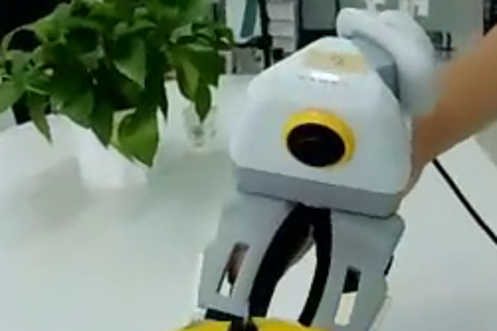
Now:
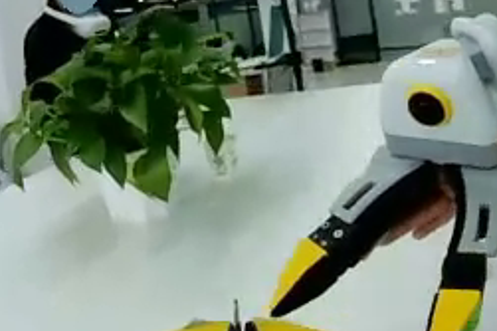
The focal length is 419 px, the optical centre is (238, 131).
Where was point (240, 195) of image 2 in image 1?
[217, 168]
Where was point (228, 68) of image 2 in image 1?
[223, 34]
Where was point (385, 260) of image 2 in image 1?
hidden
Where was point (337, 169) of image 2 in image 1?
hidden
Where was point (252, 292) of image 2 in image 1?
hidden
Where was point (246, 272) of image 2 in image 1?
hidden
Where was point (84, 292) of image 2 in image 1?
[59, 257]
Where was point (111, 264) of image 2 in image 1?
[87, 229]
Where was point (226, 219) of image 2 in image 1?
[208, 190]
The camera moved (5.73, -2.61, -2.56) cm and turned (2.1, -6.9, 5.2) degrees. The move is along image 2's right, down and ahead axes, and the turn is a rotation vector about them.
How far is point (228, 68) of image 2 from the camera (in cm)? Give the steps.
Match in image 1: (223, 34)
Lens distortion: small
With the camera's turn undone = (223, 34) rotated by (-2.1, 6.9, -5.2) degrees = (265, 49)
Parallax in x = 265 - 228 = 37 px
Pixels from centre = 265 - 238 = 27 px
Depth = (focal length * move right - pixels from centre * move ahead) / parallax = (419 * 5.73 - 27 * (-2.56)) / 37 = (2400.87 - (-69.12)) / 37 = 2469.99 / 37 = 66.8 cm
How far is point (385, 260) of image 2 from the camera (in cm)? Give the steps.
Match in image 1: hidden, so can't triangulate
Depth ≈ 45.1 cm
